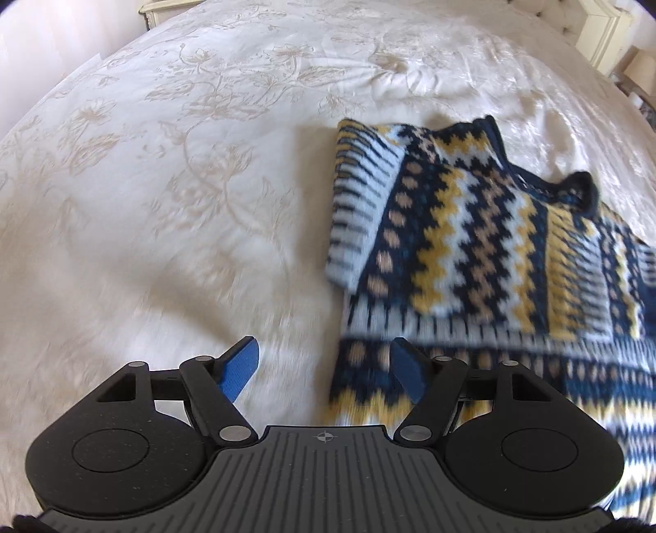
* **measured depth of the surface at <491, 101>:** 337 mm.
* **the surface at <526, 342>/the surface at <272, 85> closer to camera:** The surface at <526, 342>.
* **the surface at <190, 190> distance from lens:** 206 mm.
